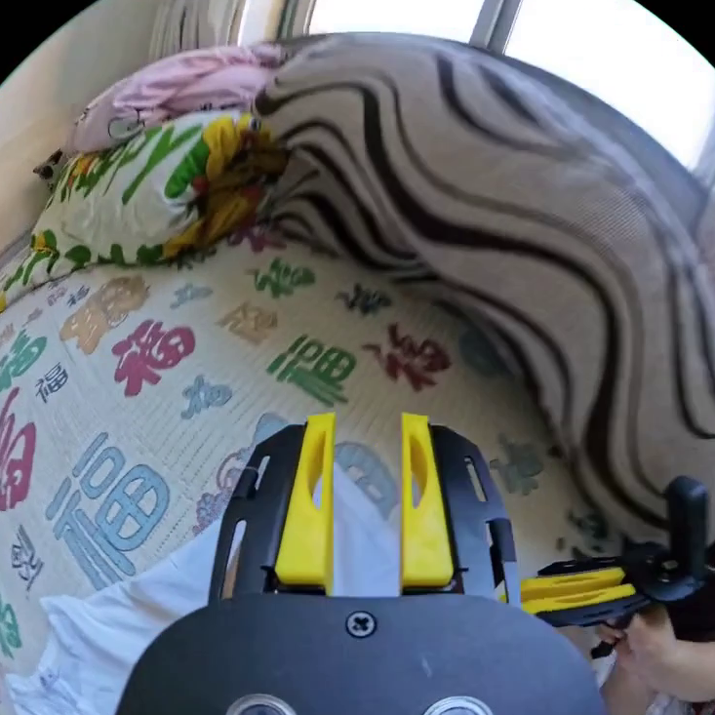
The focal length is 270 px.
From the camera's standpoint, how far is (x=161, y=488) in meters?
0.225

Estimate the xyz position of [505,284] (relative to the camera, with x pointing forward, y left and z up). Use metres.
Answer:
(0.246, -0.144, 0.077)

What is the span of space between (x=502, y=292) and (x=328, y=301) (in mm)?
298

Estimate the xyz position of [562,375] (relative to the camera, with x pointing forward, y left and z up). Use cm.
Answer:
(23.1, -20.7, -0.9)

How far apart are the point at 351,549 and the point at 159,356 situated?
0.360m

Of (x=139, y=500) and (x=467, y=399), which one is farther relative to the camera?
(x=467, y=399)

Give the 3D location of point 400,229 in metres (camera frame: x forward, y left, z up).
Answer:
(0.328, -0.052, 0.162)

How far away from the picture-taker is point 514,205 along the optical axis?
21.6 centimetres

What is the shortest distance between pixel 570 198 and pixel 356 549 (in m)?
0.401

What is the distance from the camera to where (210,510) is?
222 millimetres

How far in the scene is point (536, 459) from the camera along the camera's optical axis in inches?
12.91

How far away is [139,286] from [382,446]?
548 millimetres

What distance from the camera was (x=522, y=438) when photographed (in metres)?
0.351

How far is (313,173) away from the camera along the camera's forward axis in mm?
520

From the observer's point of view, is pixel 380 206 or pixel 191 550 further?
pixel 380 206

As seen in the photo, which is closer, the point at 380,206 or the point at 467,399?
the point at 380,206

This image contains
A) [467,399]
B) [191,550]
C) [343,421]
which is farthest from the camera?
[467,399]

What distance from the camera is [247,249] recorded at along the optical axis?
0.560 metres

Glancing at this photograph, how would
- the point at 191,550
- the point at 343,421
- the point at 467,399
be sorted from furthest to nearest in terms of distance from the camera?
the point at 467,399
the point at 343,421
the point at 191,550

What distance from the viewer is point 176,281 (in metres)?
0.462

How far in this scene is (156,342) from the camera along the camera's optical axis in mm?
356

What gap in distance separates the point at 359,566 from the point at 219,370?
292mm

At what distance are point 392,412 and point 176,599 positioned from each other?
0.325m
